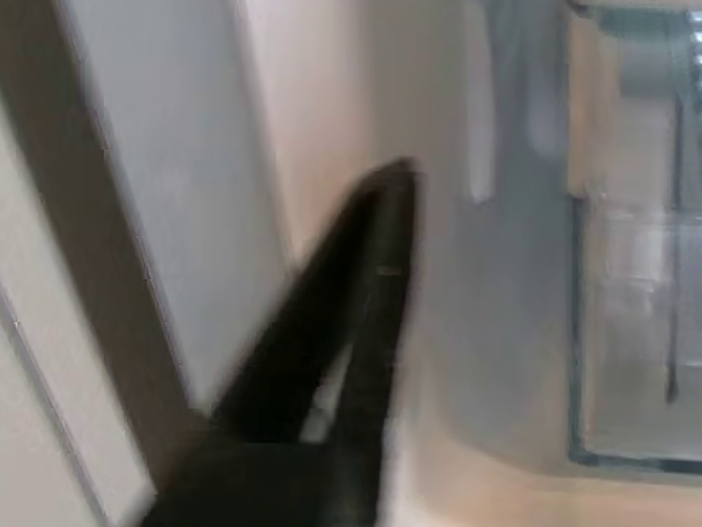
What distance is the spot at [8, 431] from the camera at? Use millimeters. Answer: It's about 273 mm away.
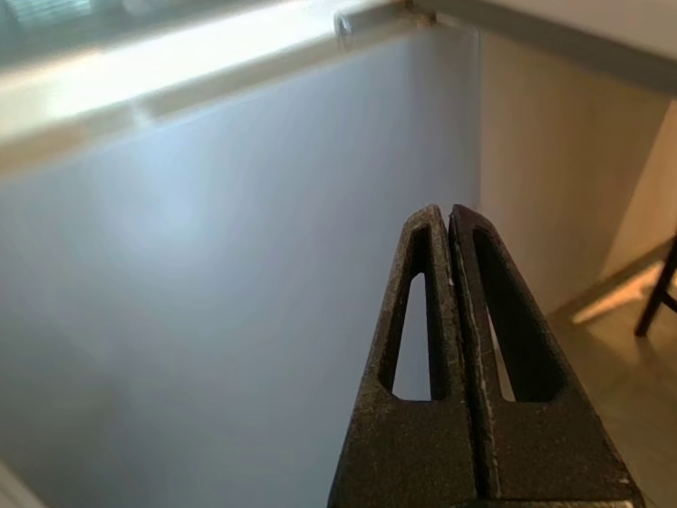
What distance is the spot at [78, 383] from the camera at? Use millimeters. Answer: It's about 611 mm away.
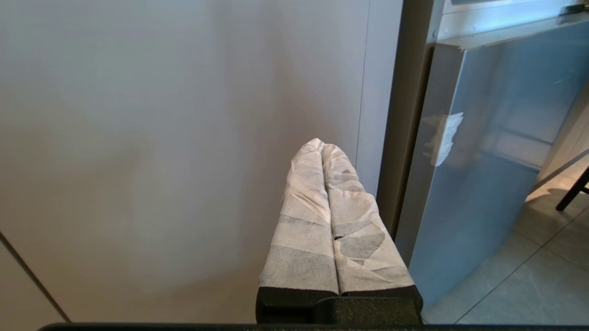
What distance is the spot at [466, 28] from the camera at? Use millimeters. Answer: It's about 504 mm away.
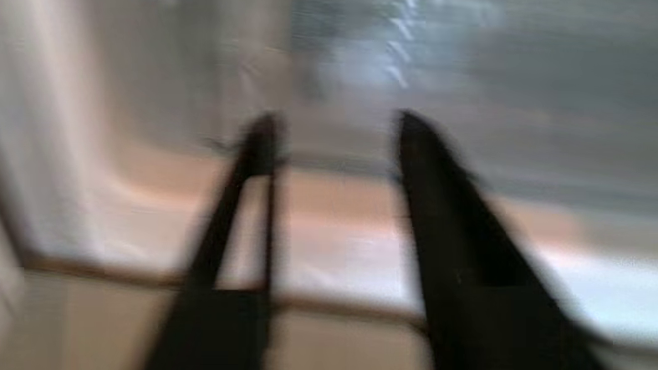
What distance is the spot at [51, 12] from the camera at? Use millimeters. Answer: It's about 183 mm away.
